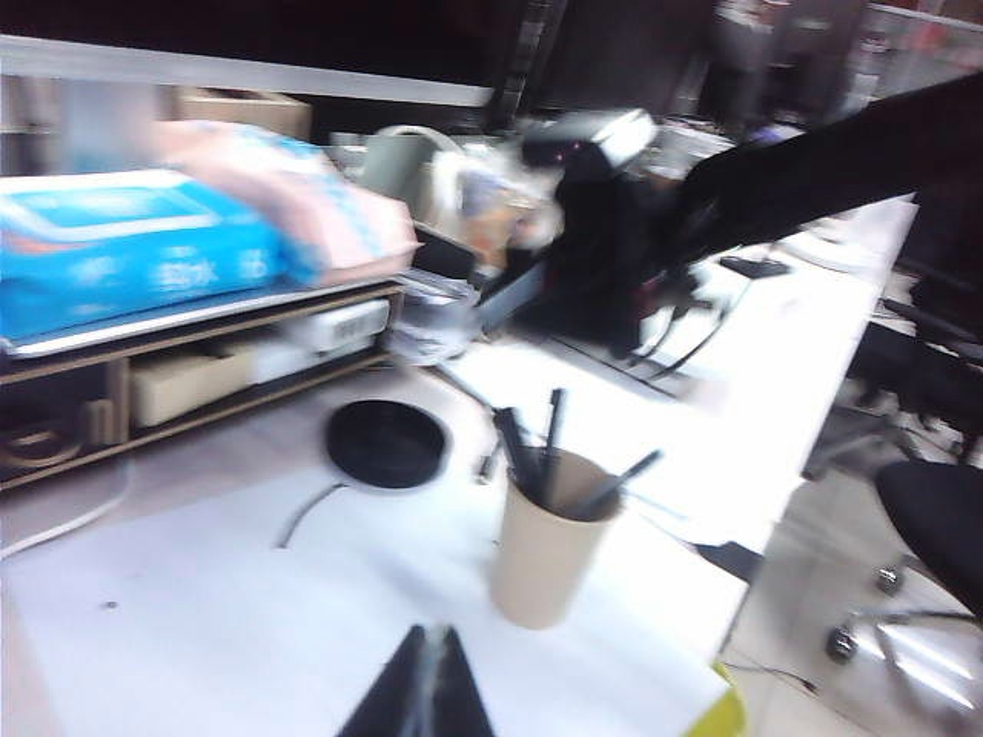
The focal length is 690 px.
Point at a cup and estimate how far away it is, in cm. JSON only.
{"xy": [547, 548], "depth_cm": 39.3}
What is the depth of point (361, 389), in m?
0.635
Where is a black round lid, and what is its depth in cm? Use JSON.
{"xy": [387, 444], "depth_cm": 55.8}
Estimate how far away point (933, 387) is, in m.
2.043
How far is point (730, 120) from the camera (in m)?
2.259
